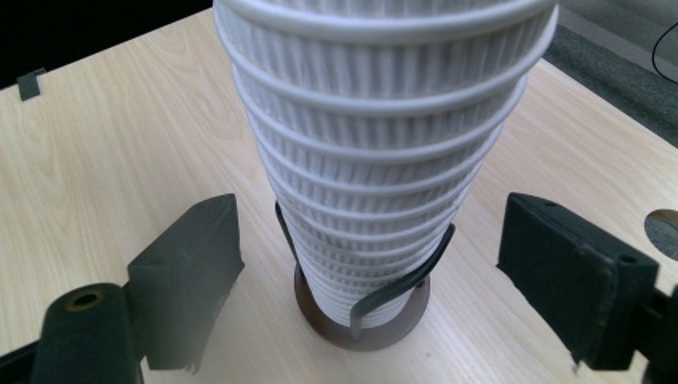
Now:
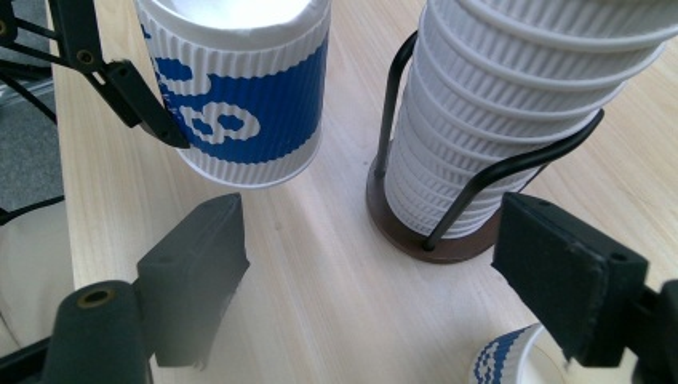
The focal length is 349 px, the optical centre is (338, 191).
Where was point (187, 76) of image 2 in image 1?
moved
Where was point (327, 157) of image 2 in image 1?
[256, 260]
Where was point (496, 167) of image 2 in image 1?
[365, 300]
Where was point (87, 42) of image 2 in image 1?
moved
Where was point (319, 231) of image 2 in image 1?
[255, 337]
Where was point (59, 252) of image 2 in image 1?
out of view
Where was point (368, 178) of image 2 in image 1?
[295, 277]
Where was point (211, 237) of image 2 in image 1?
on the gripper
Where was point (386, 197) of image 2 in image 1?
[312, 295]
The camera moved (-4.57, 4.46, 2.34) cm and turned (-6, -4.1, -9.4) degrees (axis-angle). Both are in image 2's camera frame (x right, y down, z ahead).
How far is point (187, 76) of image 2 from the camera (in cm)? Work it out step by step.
Match in image 1: it moved, so can't triangulate
Estimated depth ≈ 11.1 cm
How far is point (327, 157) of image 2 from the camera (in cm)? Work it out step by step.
Match in image 1: (256, 260)
Lens distortion: small
With the camera's turn undone = (256, 260) rotated by (6, 4.1, 9.4) degrees = (276, 210)
Parallax in y = 210 − 157 = 53 px
Pixels from centre = 210 − 191 = 19 px
Depth = (focal length × move down − pixels from centre × move ahead) / parallax = (349 × 4.46 − 19 × 2.34) / 53 = (1556.54 − 44.46) / 53 = 1512.08 / 53 = 28.5 cm
